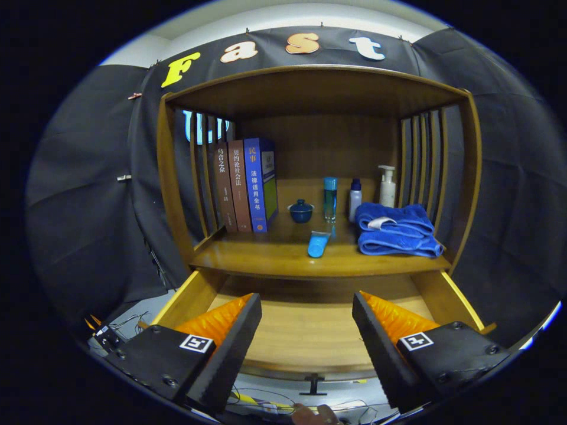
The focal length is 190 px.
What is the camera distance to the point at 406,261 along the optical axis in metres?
0.296

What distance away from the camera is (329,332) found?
28.4 centimetres

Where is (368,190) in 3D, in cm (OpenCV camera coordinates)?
(27.0, -8.4, 57.1)

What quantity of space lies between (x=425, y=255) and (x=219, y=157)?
535mm

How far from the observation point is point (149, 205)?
1.053m

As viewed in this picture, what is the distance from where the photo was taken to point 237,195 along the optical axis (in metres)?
0.489

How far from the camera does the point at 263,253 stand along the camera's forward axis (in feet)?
1.281

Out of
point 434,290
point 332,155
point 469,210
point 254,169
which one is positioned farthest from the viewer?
point 332,155

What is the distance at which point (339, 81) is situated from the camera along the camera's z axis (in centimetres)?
24.9

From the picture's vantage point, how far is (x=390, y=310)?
92mm

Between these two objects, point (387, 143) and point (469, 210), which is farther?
point (387, 143)

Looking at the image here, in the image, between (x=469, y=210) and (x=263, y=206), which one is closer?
(x=469, y=210)

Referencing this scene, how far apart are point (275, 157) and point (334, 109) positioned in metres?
0.259

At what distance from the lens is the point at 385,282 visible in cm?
39.2

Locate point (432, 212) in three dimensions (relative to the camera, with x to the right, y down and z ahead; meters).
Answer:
(0.334, -0.005, 0.342)

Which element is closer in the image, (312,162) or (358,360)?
(358,360)

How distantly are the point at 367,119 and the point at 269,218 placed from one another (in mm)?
465

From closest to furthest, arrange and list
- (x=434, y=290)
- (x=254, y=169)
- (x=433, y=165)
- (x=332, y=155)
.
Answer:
(x=434, y=290) → (x=433, y=165) → (x=254, y=169) → (x=332, y=155)

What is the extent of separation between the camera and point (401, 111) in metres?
0.381

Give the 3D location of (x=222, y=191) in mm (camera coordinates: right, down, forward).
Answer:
(-161, -63, 488)

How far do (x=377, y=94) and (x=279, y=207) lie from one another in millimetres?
494

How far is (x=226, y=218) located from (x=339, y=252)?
31.3cm

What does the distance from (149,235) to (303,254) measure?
1.218m
